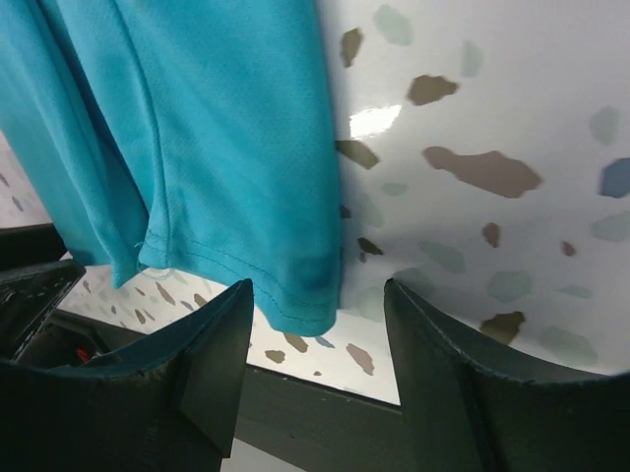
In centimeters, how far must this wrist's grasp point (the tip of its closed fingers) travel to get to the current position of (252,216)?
4.0

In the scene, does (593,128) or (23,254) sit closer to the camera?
(593,128)

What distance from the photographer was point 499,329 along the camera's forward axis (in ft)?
0.44

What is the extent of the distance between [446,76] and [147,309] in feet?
0.93

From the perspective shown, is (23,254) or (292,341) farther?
(23,254)

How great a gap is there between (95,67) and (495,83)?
0.468ft

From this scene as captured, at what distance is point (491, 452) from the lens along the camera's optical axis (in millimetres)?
62

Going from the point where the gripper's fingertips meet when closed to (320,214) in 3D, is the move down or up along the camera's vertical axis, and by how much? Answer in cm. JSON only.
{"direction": "up", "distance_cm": 2.7}

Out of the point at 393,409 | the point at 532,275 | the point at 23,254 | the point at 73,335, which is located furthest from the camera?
the point at 73,335

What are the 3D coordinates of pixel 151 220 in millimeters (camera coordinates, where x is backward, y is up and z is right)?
(-181, 10, -81)

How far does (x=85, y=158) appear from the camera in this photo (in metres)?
0.17

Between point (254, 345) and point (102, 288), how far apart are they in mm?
176

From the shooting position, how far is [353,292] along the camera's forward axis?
0.536 ft

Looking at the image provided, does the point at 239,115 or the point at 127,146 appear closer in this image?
the point at 239,115

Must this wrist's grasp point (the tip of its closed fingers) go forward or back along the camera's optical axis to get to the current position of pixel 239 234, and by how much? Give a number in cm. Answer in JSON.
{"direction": "forward", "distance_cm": 1.9}

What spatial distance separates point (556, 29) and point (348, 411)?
0.660 ft

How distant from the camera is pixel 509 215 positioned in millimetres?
109

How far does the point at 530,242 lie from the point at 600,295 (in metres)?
0.03

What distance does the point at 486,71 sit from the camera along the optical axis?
92 millimetres

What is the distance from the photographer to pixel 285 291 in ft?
0.52

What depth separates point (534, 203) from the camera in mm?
104

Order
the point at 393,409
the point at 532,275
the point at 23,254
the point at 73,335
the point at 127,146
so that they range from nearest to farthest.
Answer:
1. the point at 532,275
2. the point at 127,146
3. the point at 393,409
4. the point at 23,254
5. the point at 73,335

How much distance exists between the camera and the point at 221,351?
9.9 cm

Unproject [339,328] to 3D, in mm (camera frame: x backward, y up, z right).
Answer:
(-184, -41, 8)

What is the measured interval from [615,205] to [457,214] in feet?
0.13

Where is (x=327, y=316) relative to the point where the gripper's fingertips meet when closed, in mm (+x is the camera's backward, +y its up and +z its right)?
(-8, -12, 3)

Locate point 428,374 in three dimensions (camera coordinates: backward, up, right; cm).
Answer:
(-8.9, -3.1, 2.4)
